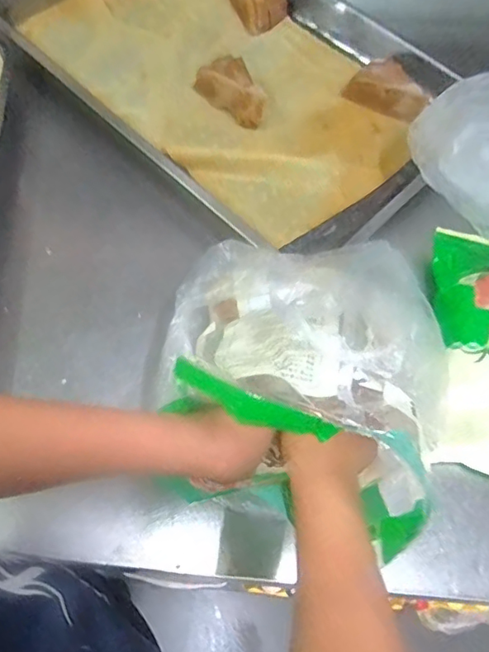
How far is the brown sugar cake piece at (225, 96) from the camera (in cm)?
71.4
